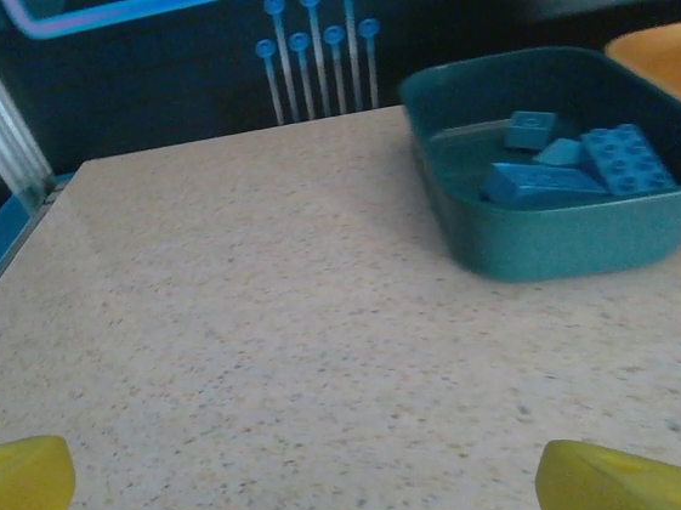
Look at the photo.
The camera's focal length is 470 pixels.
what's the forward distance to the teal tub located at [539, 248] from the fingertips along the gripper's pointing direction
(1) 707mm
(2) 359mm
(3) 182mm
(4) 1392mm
3
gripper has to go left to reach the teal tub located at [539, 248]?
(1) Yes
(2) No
2
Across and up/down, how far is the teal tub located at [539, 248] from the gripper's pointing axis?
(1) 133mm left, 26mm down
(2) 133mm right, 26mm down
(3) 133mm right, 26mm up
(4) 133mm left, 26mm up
2
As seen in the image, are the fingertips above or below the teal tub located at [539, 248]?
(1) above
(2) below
2
